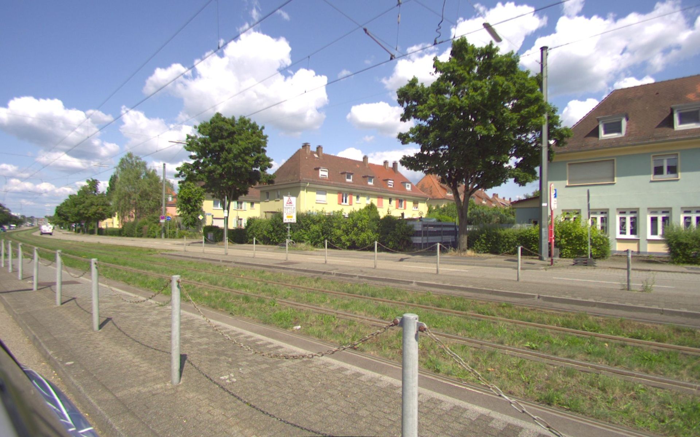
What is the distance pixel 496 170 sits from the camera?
60.9 feet

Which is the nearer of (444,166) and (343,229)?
(444,166)

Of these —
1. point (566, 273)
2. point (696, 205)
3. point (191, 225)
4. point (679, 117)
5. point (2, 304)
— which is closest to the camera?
point (2, 304)

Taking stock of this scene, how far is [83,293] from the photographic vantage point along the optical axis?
784 centimetres

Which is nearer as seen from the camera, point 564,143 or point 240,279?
point 240,279

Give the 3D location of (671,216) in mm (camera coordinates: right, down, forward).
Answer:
(17653, -28, 19667)

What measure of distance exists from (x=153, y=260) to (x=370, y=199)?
31.7 meters

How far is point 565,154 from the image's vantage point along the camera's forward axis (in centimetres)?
2256

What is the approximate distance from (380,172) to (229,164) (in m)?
26.6

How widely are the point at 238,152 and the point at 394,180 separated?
1151 inches

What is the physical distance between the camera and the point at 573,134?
19.5 meters

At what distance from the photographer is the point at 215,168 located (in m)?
31.9

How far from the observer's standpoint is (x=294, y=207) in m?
28.6

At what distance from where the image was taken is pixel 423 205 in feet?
185

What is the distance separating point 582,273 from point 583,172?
10.5 m

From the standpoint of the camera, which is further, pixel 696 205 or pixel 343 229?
pixel 343 229

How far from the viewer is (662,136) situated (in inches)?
786

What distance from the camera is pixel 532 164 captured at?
2057 cm

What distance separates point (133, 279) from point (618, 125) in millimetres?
26476

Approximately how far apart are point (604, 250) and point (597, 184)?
4887mm

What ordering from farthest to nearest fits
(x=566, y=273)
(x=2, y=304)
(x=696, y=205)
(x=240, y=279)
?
(x=696, y=205), (x=566, y=273), (x=240, y=279), (x=2, y=304)

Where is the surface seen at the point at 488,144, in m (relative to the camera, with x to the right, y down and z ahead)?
(7.25, -3.57, 18.37)

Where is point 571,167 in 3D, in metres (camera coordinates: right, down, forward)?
(14.25, -3.04, 22.85)
